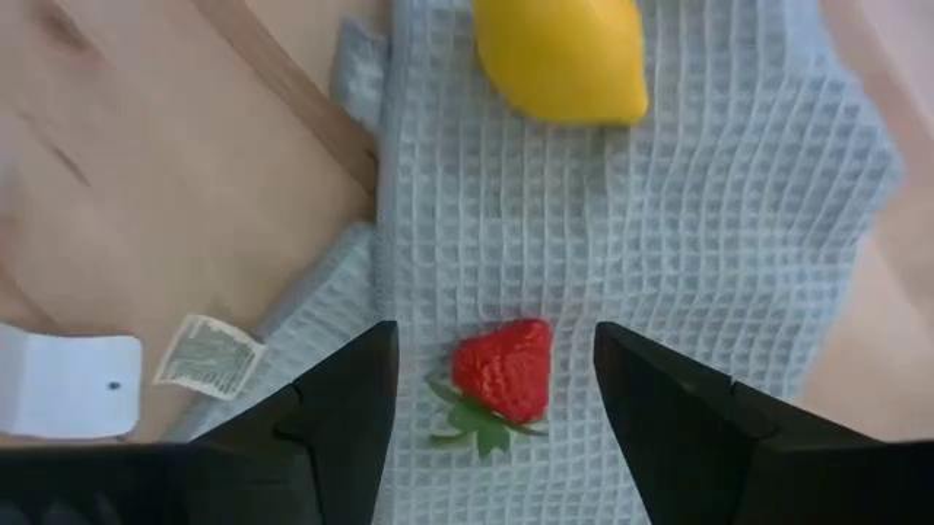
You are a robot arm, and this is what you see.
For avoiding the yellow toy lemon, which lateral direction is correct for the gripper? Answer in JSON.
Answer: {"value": "left"}
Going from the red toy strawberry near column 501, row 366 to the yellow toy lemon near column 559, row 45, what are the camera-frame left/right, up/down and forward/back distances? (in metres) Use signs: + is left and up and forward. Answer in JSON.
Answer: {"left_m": -0.015, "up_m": 0.101, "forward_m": -0.026}
